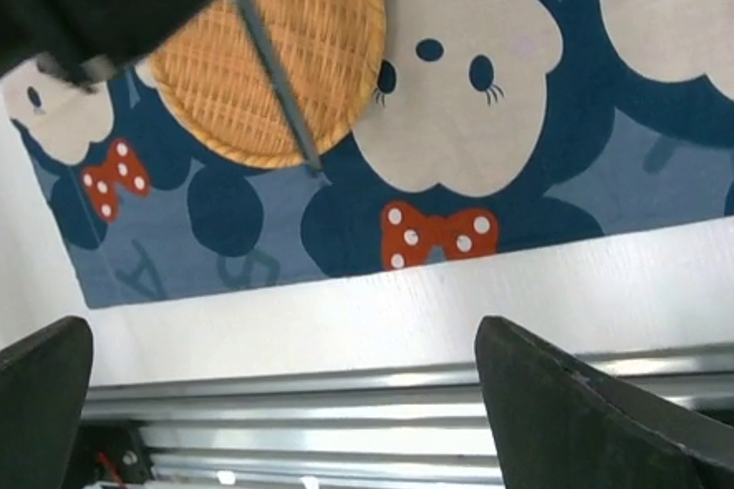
Query: How far does the TCP still need to travel forward to reach the level of the plate located at column 284, row 12?
A. 27.8 centimeters B. 48.4 centimeters
Result: A
Query: For the next grasp on the metal rail located at column 315, row 426, shift left or shift right?
A. right B. left
Result: A
Query: What forward distance along the tool axis separates the fingertips from the metal rail located at column 315, row 426?
A. 23.4 centimeters B. 7.3 centimeters C. 13.0 centimeters
Result: C
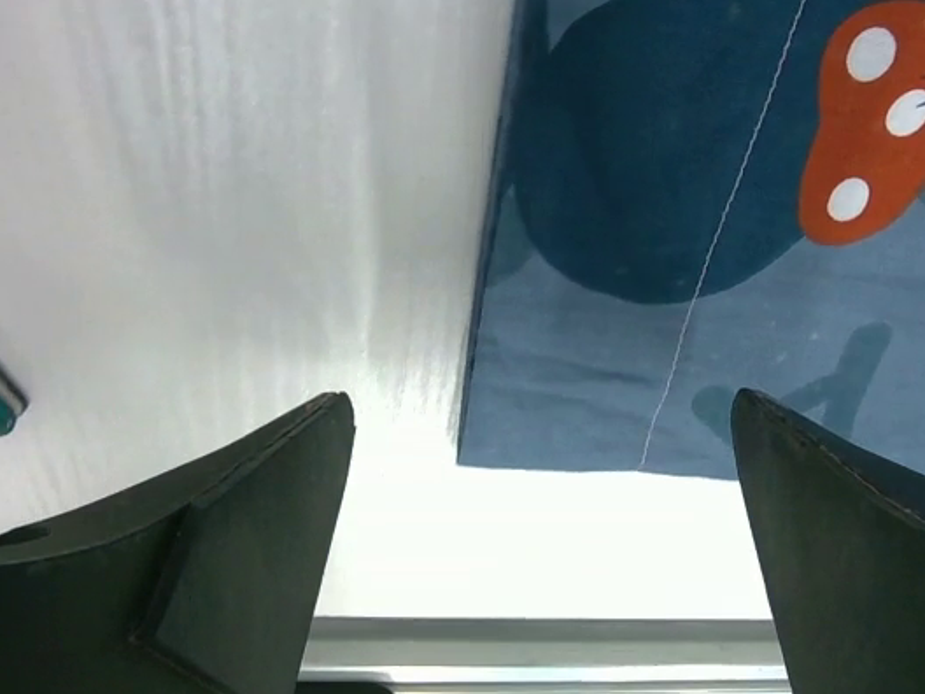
Query: How far does the TCP still need to travel forward to reach the level of the placemat located at column 754, row 246?
A. 4.5 centimeters B. 1.7 centimeters C. 1.0 centimeters D. 2.8 centimeters
Result: D
Query: For the next grasp on the placemat located at column 754, row 246, shift left or shift right?
A. left B. right
Result: B
